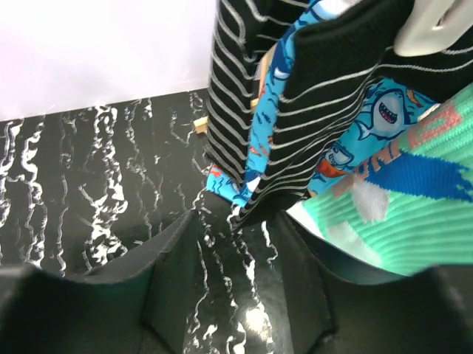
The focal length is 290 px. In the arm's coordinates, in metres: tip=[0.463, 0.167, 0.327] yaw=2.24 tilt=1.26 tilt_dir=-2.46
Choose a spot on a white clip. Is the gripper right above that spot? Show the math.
White clip: pixel (437, 22)
Where the gripper would land: (241, 272)
Gap right in the picture ≈ 0.055 m
Gap up in the picture ≈ 0.026 m
Picture right, in the arm's axes = (cos(yaw), sin(yaw)) = (cos(2.24), sin(2.24)) = (-0.620, 0.784)
Picture up, in the arm's axes = (-sin(yaw), cos(yaw)) = (-0.784, -0.620)
Move = gap right × picture right + gap up × picture up = 0.055 × (-0.620, 0.784) + 0.026 × (-0.784, -0.620) = (-0.054, 0.027) m
New position = tip + move = (0.463, 0.167) + (-0.054, 0.027) = (0.409, 0.194) m
Length of the move = √((-0.054)² + 0.027²) = 0.060 m
Lined up (within 0.02 m)? 0.060 ≥ 0.02, so no
